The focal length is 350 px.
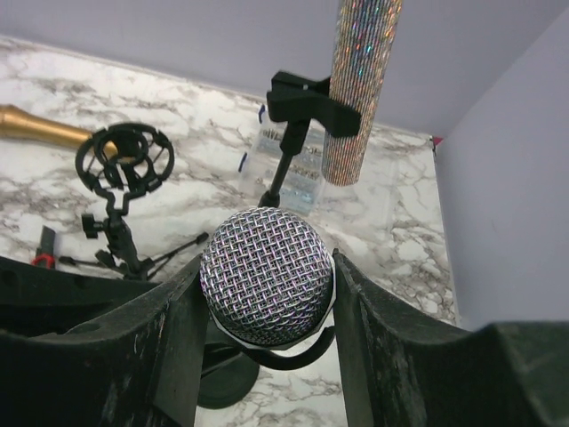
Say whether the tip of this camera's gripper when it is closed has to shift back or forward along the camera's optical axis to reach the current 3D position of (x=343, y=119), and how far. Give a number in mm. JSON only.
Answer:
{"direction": "forward", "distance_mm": 126}

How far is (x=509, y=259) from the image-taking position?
0.536 metres

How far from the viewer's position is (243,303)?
0.105 meters

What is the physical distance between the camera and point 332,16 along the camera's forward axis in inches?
21.90

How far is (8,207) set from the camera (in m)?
0.492

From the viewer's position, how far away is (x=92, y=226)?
311mm

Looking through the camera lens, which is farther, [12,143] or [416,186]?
[416,186]

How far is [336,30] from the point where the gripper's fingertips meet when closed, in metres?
0.173

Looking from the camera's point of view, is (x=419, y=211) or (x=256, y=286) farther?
(x=419, y=211)

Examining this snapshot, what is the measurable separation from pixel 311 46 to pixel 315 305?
0.593 meters

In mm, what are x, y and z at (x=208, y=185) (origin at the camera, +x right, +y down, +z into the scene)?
(-130, -50, 581)

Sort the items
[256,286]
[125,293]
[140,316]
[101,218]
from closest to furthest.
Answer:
1. [140,316]
2. [256,286]
3. [125,293]
4. [101,218]

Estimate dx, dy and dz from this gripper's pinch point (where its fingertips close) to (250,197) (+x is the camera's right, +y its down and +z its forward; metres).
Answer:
(-0.055, -0.050, 0.438)

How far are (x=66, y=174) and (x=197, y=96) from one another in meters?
0.271

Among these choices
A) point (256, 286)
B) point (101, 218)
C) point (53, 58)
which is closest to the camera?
point (256, 286)

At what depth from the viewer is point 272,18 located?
1.861 ft

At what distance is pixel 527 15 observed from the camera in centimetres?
53.1

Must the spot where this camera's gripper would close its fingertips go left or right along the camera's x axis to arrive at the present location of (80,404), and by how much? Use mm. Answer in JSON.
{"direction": "left", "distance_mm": 28}

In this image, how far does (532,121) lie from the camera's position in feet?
1.781

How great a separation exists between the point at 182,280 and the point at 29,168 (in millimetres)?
554

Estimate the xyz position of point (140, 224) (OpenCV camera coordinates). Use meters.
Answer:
(-0.221, 0.014, 0.524)

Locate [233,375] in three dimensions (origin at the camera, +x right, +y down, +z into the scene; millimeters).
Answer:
(-69, 206, 446)

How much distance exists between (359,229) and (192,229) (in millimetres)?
280

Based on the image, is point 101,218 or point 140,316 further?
point 101,218

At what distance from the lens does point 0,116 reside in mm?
503

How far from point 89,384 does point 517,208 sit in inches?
24.59

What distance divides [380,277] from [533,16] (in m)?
0.469
